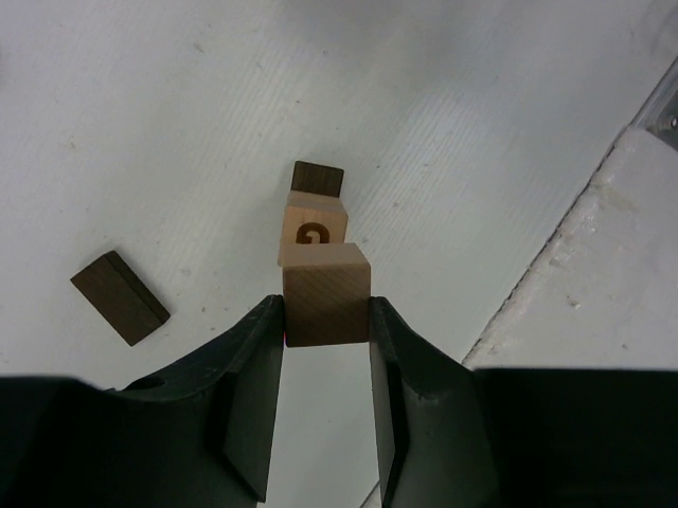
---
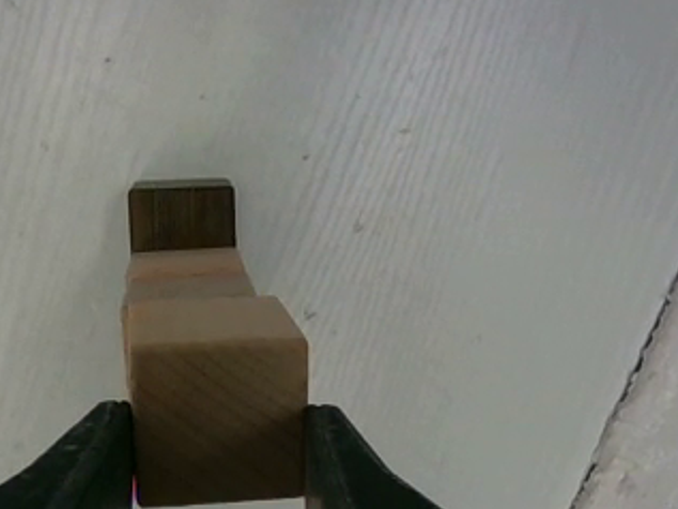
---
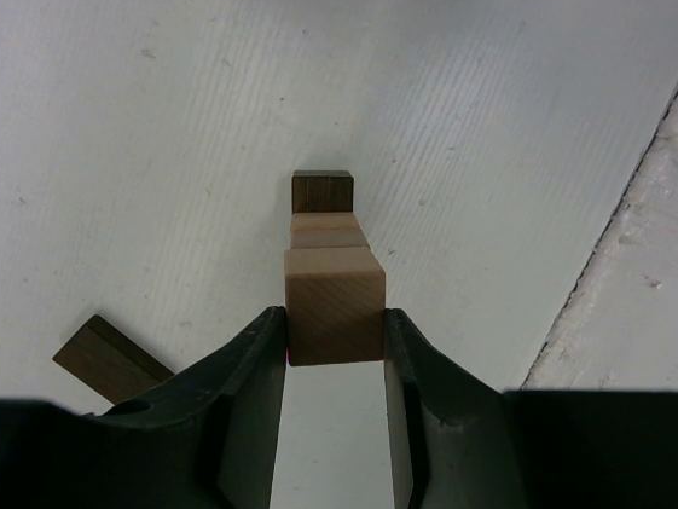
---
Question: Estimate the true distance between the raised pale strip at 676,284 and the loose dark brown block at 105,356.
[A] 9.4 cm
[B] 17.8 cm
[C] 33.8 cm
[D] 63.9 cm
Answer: [C] 33.8 cm

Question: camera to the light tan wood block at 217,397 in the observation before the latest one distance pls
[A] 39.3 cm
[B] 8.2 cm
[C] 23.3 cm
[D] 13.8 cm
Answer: [D] 13.8 cm

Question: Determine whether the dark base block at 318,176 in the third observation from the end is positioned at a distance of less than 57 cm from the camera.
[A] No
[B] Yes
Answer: [B] Yes

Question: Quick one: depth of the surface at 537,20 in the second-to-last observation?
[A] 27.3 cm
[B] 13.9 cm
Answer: [A] 27.3 cm

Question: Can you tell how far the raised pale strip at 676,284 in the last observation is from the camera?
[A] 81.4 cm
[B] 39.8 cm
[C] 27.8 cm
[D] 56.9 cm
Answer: [C] 27.8 cm

